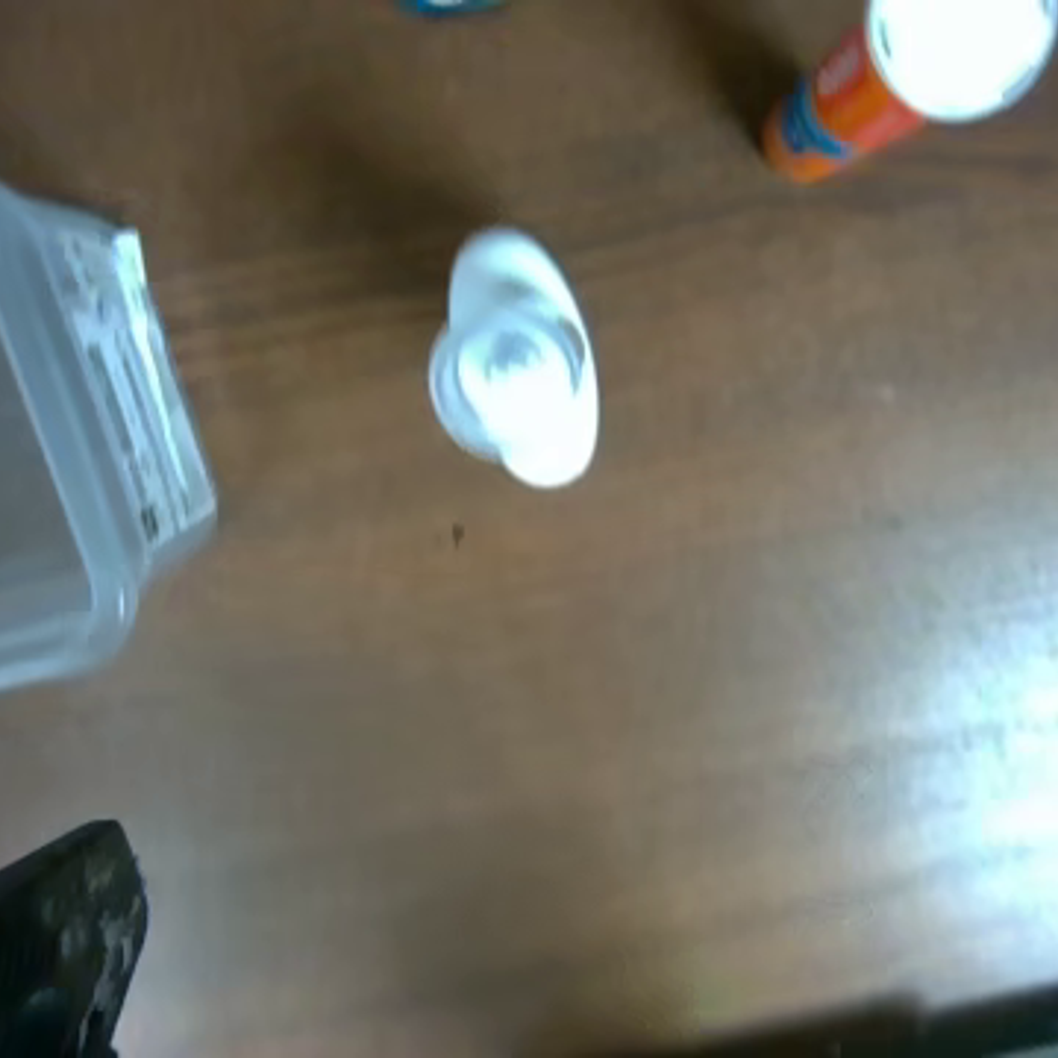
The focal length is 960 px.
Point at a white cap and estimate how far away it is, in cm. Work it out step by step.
Position in the image: (509, 365)
Edges: (433, 358), (592, 358)
Span in the image = 592 − 433 = 159 px
Real span ≈ 3.2 cm
Depth = focal length × real span ÷ span in the image = 960 × 3.2 ÷ 159 = 19.3 cm
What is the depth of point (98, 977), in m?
0.080
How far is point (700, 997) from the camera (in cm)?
38.1
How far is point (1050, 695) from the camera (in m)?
0.353
